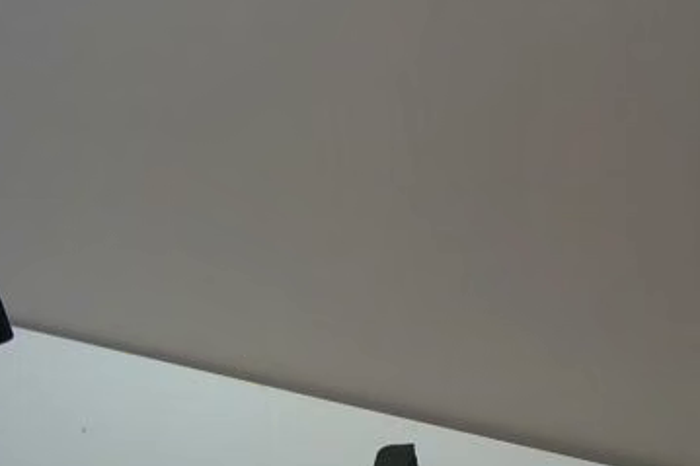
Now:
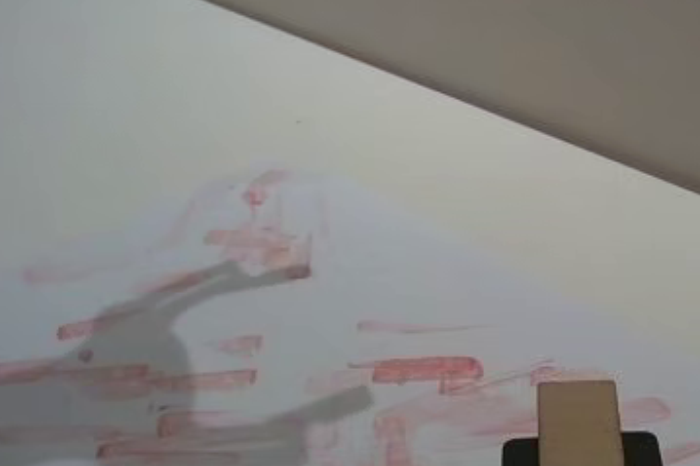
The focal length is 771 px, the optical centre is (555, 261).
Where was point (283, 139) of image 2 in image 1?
[68, 452]
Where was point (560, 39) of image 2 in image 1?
[313, 323]
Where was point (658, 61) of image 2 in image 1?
[393, 332]
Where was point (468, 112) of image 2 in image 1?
[243, 391]
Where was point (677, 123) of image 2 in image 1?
[418, 377]
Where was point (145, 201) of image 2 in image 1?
out of view
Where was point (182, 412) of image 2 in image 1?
out of view
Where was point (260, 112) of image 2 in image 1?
[41, 428]
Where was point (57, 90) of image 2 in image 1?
out of view
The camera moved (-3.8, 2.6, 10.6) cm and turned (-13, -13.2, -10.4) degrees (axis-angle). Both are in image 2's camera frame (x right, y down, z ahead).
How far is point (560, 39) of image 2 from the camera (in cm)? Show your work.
In image 1: (313, 323)
Lens distortion: small
With the camera's turn undone = (313, 323) rotated by (13, 13.2, 10.4) degrees = (505, 121)
Shift in y = 121 - 39 = 82 px
Pixels from centre = 121 - 261 = -140 px
Depth = (focal length · move down - pixels from centre · move ahead) / shift = (771 · 2.6 - (-140) · 10.6) / 82 = (2004.6 - (-1484)) / 82 = 3488.6 / 82 = 42.5 cm
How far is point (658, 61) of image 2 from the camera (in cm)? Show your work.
In image 1: (393, 332)
Lens distortion: small
With the camera's turn undone = (393, 332) rotated by (13, 13.2, 10.4) degrees = (578, 143)
Shift in y = 143 - 61 = 82 px
Pixels from centre = 143 - 261 = -118 px
Depth = (focal length · move down - pixels from centre · move ahead) / shift = (771 · 2.6 - (-118) · 10.6) / 82 = (2004.6 - (-1250.8)) / 82 = 3255.4 / 82 = 39.7 cm
